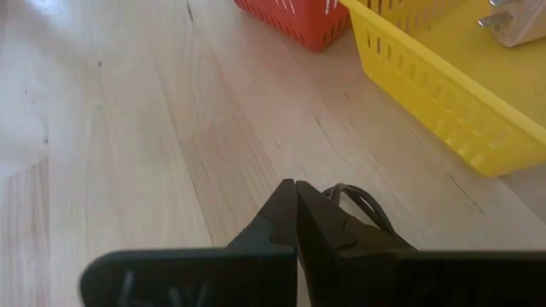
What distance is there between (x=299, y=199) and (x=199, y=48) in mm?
190

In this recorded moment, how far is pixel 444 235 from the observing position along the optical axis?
0.13 meters

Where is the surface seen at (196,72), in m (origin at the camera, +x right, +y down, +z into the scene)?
(-0.059, -0.064, 0.218)

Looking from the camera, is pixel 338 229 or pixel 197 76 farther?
pixel 197 76

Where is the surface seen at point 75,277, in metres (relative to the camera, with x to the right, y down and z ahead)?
(-0.111, 0.070, 0.155)

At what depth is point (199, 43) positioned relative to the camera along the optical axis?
0.23m

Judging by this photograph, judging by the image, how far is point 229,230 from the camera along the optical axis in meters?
0.15

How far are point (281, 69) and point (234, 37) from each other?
2.38 inches

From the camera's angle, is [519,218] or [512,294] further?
[519,218]

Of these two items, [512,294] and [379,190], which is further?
[379,190]

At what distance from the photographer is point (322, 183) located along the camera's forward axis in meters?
0.15

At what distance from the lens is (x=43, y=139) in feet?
0.72

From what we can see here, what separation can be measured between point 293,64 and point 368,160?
3.57 inches

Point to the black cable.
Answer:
[363, 205]

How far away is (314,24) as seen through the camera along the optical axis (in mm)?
166

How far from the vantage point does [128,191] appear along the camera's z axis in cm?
17.6

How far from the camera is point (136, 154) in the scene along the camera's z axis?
0.19m

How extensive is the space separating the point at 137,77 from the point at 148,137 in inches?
2.72
